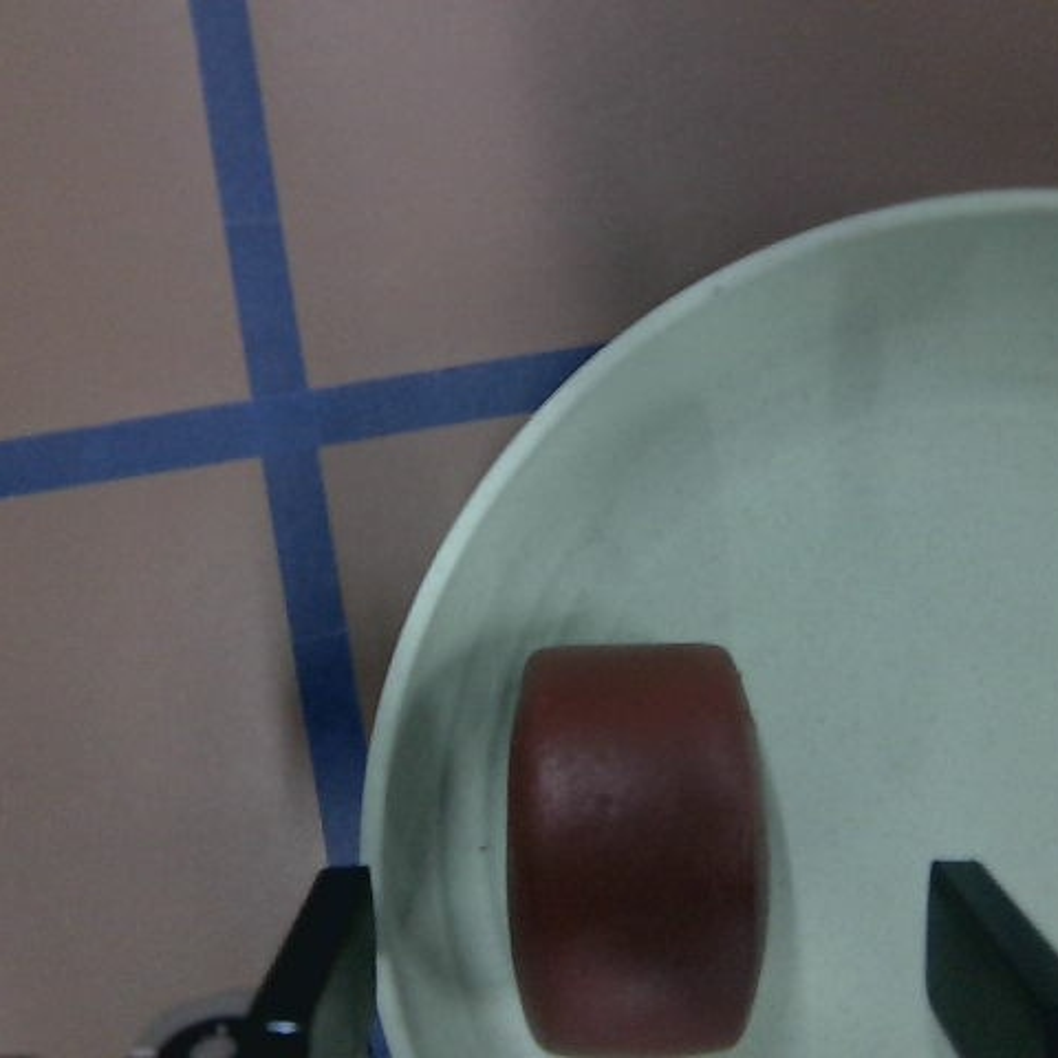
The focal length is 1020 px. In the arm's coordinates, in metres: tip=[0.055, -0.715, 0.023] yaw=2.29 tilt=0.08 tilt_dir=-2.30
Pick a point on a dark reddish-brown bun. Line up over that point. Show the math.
Dark reddish-brown bun: at (640, 851)
Where the gripper would land: (644, 898)
Offset right in the image: about -0.002 m
Offset up in the image: about 0.015 m
Image right, in the arm's axes = (cos(yaw), sin(yaw)) = (cos(2.29), sin(2.29)) = (-0.659, 0.752)
Image up, in the arm's axes = (-sin(yaw), cos(yaw)) = (-0.752, -0.659)
Move = offset right * image right + offset up * image up = -0.002 * (-0.659, 0.752) + 0.015 * (-0.752, -0.659) = (-0.010, -0.011) m
Target = tip + move = (0.055, -0.715) + (-0.010, -0.011) = (0.045, -0.726) m
Distance to move = sqrt((-0.010)^2 + (-0.011)^2) = 0.015 m
Lined up to begin with (within 0.02 m)? 0.015 < 0.02, so yes
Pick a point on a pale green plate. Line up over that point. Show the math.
Pale green plate: at (955, 486)
Where the gripper would land: (644, 898)
Offset right in the image: about 0.054 m
Offset up in the image: about 0.065 m
Image right, in the arm's axes = (cos(yaw), sin(yaw)) = (cos(2.29), sin(2.29)) = (-0.659, 0.752)
Image up, in the arm's axes = (-sin(yaw), cos(yaw)) = (-0.752, -0.659)
Move = offset right * image right + offset up * image up = 0.054 * (-0.659, 0.752) + 0.065 * (-0.752, -0.659) = (-0.084, -0.002) m
Target = tip + move = (0.055, -0.715) + (-0.084, -0.002) = (-0.029, -0.717) m
Distance to move = sqrt((-0.084)^2 + (-0.002)^2) = 0.084 m
Lined up to begin with (within 0.02 m)? 0.084 >= 0.02, so no
